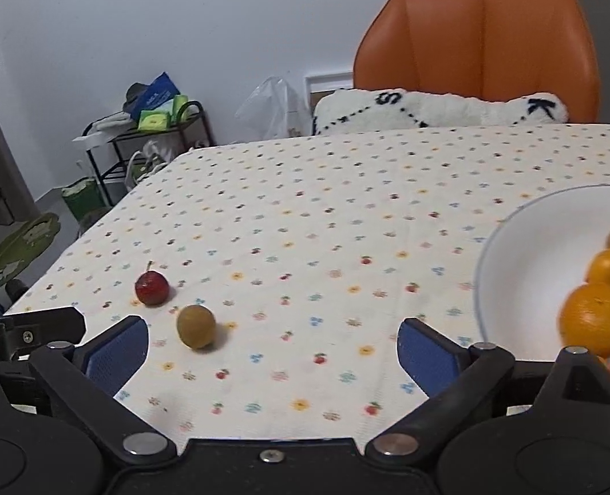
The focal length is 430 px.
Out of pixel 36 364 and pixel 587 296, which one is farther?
pixel 587 296

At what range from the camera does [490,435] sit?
59 mm

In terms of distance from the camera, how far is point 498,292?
20.3cm

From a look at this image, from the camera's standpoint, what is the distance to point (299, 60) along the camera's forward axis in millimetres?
1633

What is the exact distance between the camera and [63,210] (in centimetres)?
234.8

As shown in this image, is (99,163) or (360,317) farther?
(99,163)

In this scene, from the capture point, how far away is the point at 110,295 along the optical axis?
318mm

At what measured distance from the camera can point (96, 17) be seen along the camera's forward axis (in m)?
1.69

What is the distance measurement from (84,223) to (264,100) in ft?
3.40

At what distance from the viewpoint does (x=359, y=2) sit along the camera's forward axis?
4.684ft

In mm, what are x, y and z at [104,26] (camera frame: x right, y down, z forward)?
(-965, -1072, 1716)

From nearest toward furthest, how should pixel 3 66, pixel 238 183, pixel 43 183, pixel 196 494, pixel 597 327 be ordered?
pixel 196 494
pixel 597 327
pixel 238 183
pixel 3 66
pixel 43 183

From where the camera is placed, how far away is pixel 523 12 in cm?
58.5

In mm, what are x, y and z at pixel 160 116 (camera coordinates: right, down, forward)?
(-624, -568, 1724)

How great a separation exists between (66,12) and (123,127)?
754 millimetres

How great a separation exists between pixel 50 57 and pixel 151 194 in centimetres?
211.5

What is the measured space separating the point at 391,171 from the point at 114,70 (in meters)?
1.97
